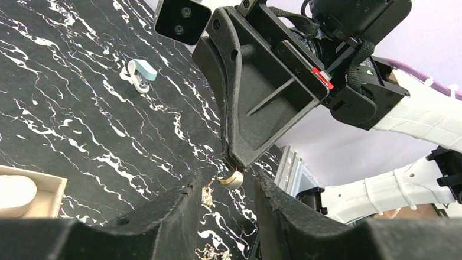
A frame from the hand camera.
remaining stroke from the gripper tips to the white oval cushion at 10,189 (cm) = 4
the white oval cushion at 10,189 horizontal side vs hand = left
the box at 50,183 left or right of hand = left
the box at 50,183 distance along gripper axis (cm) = 6
